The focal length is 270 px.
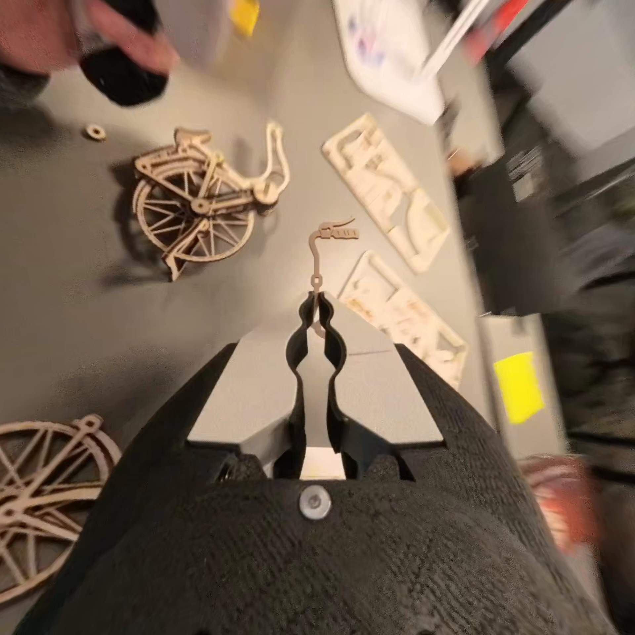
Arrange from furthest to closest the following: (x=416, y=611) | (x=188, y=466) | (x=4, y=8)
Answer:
1. (x=4, y=8)
2. (x=188, y=466)
3. (x=416, y=611)

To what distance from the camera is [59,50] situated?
0.117 metres

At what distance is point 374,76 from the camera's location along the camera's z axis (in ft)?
1.045

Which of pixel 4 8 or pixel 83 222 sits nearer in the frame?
pixel 4 8

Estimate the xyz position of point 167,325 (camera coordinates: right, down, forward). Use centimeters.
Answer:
(-9.0, 0.5, 16.0)

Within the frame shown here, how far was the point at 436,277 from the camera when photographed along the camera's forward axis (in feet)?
1.015

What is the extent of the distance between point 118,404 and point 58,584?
11.5 cm

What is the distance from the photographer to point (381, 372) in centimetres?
8.4

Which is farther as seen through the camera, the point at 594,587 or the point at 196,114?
the point at 594,587

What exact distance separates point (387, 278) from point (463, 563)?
0.793ft

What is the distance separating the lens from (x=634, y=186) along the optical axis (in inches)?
147.44

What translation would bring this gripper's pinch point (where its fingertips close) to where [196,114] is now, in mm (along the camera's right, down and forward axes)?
(-89, -137, 44)

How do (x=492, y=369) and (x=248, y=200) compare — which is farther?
(x=492, y=369)

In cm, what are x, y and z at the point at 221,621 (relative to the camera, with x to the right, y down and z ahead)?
(-1.4, 4.3, 3.8)

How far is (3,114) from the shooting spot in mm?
142

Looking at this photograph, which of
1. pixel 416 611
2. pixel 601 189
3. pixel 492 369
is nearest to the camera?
pixel 416 611

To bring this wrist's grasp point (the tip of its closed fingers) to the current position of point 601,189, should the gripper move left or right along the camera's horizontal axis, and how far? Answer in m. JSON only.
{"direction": "right", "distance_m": 0.457}

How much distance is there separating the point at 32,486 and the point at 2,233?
11.9 cm

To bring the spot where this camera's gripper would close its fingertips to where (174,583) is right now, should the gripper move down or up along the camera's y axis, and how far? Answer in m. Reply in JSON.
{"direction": "down", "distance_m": 0.054}

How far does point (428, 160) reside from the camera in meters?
0.353

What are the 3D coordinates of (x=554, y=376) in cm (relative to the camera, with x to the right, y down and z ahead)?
(177.3, 44.0, 199.6)

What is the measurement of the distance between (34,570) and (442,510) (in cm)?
16.6

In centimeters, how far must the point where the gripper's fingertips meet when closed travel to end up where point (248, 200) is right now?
8.1

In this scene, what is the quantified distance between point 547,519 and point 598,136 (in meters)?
5.329

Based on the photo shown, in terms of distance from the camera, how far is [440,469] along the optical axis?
5.9 cm

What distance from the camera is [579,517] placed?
12.79 inches

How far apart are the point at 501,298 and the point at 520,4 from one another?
121.6 cm
